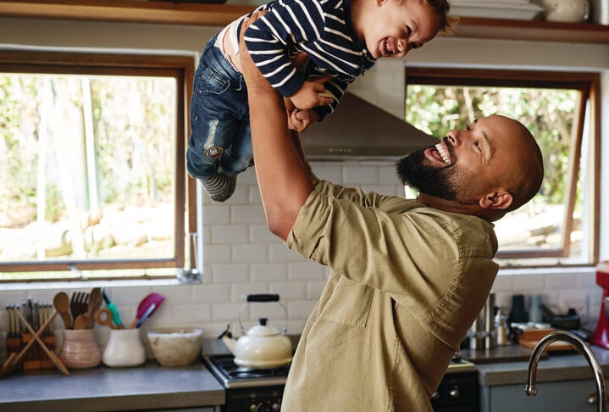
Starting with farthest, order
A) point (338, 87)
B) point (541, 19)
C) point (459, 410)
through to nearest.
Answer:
point (541, 19), point (459, 410), point (338, 87)

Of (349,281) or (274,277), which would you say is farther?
(274,277)

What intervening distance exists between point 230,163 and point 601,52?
10.2 ft

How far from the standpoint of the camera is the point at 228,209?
4.11 meters

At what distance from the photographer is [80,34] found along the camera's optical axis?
13.3 ft

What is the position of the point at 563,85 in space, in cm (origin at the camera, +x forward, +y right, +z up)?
(475, 137, 64)

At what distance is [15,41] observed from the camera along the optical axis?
3982 mm

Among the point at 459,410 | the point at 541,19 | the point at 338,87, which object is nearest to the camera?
the point at 338,87

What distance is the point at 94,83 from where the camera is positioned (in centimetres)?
426

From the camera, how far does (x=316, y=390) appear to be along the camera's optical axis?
2035mm

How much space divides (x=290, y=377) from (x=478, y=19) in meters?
2.45

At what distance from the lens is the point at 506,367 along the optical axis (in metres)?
3.74

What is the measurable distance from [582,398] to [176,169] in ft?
6.91

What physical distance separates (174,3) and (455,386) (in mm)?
1928

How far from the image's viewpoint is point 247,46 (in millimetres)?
1778

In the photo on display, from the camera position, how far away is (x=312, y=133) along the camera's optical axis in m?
3.67

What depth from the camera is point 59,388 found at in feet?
11.3

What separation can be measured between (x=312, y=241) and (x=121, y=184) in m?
2.66

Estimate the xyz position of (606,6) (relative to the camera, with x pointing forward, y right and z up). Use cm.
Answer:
(439, 147, 97)

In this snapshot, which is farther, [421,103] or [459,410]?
[421,103]

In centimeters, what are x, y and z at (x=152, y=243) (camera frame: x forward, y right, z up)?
(434, -71, -18)

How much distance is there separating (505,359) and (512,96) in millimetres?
1530

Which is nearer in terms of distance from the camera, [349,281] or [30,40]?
[349,281]
